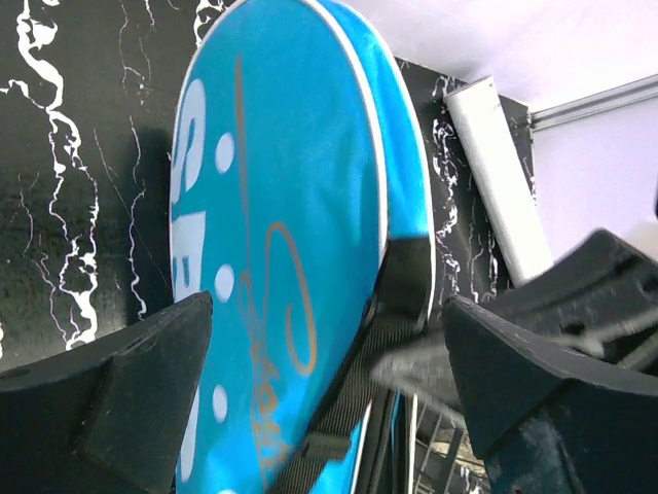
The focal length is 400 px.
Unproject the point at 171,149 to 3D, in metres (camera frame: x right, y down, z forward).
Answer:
(-0.135, -0.085, 0.338)

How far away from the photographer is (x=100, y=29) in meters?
0.309

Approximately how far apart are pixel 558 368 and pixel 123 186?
0.323 metres

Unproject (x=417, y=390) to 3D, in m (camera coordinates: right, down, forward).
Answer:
(0.037, 0.059, 0.168)

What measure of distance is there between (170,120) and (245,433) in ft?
0.846

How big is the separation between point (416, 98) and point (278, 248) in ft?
1.384

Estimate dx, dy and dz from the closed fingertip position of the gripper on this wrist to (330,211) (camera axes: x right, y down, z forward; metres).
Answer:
(0.002, -0.036, 0.018)

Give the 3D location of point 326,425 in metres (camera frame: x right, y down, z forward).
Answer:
(-0.002, 0.078, 0.179)

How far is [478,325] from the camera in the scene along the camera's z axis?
4.45 inches

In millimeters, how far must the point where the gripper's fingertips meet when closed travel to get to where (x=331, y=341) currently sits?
33

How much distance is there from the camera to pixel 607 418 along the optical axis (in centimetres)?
6.1

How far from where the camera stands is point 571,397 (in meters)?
0.070

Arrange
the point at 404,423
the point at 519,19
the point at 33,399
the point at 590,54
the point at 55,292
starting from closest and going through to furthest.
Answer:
the point at 33,399
the point at 404,423
the point at 55,292
the point at 519,19
the point at 590,54

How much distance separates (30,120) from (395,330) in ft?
0.962

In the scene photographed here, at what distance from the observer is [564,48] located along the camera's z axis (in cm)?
52.6

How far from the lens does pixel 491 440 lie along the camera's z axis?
0.103 meters

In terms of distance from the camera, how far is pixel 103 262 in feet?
0.995

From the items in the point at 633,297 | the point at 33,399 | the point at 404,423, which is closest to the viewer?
the point at 33,399

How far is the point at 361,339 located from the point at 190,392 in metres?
0.069

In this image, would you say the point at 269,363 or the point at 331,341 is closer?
the point at 331,341

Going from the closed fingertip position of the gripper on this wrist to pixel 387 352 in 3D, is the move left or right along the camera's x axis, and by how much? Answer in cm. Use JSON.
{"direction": "right", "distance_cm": 2.5}

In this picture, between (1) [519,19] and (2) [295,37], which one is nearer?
(2) [295,37]

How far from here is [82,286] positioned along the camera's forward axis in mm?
294

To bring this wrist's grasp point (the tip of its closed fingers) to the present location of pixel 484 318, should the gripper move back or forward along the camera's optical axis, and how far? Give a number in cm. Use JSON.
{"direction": "back", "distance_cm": 3.4}

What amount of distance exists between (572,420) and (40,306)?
32.3 centimetres

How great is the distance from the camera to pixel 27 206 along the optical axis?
0.906ft

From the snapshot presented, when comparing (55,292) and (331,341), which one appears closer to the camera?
(331,341)
